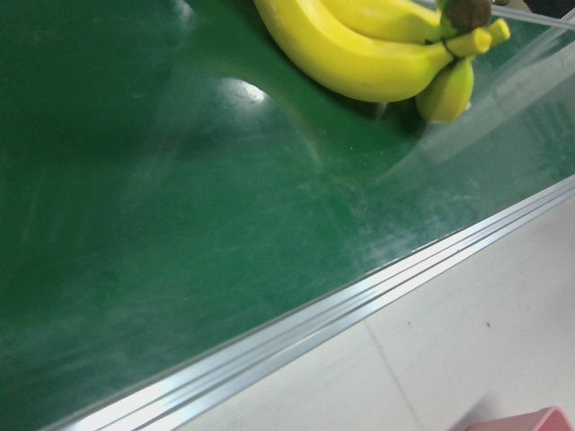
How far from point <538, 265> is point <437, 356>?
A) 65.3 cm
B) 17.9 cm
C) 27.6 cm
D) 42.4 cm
C)
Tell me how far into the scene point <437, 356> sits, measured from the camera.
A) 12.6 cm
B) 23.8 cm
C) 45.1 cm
C)
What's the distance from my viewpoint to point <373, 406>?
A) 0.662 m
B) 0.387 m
B)
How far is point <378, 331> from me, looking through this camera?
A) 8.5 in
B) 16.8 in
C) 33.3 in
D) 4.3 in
B)
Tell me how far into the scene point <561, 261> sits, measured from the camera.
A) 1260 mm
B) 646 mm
B)
